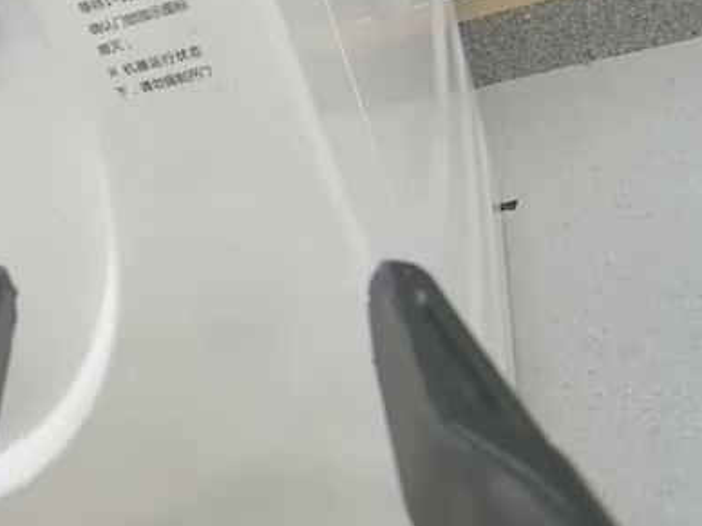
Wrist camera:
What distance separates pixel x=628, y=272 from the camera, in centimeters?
77.6
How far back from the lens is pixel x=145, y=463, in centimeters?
39.0
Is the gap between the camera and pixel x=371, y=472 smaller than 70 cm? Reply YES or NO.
YES
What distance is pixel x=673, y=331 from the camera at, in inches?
28.5
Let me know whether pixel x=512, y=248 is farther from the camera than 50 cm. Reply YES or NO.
YES
